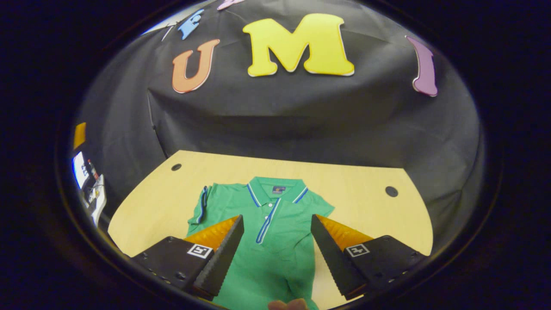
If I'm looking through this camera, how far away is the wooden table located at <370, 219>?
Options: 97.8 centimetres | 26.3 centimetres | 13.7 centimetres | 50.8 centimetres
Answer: 26.3 centimetres
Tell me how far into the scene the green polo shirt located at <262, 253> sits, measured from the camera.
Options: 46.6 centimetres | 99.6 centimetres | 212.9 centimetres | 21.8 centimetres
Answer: 21.8 centimetres
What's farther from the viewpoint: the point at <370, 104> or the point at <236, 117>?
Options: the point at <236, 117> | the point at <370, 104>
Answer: the point at <236, 117>
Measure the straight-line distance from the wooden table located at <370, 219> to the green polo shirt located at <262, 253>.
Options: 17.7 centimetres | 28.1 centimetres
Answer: 28.1 centimetres
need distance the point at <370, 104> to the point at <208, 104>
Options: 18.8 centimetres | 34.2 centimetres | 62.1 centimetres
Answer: 62.1 centimetres
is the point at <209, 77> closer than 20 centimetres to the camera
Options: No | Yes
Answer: No
